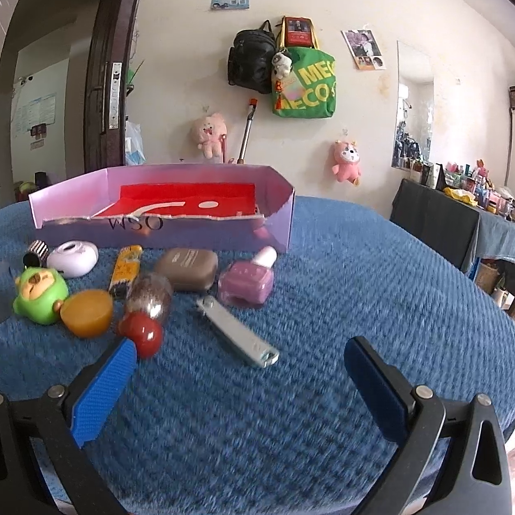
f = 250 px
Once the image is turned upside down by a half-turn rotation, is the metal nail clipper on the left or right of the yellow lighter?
Left.
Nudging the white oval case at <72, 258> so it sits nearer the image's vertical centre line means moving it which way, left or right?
Right.
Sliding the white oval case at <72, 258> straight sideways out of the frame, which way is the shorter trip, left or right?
Left.
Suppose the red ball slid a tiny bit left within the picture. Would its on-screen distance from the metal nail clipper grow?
Yes.
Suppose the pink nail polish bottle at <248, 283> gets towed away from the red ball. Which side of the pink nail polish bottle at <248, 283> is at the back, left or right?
Left.
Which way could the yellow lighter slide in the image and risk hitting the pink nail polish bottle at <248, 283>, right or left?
Right.
